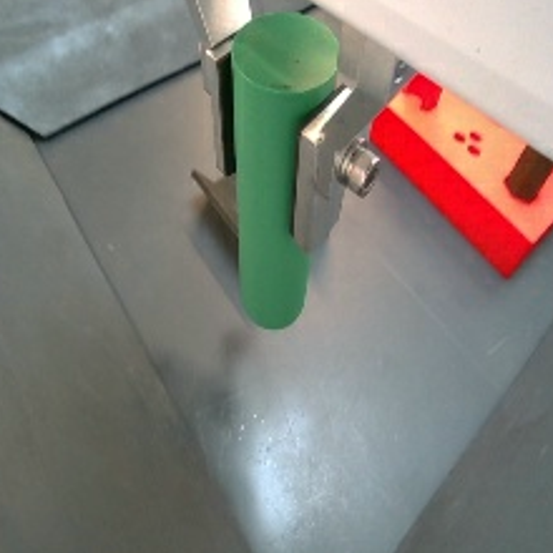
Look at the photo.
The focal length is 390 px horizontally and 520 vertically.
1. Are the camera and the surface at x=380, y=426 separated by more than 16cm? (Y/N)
Y.
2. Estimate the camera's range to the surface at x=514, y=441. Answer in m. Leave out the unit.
0.331
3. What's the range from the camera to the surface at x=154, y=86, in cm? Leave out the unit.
54.2
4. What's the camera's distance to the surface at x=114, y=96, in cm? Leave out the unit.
51.1
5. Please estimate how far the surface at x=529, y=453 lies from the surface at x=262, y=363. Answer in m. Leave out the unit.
0.221
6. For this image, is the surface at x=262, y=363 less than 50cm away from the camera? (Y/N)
Y.
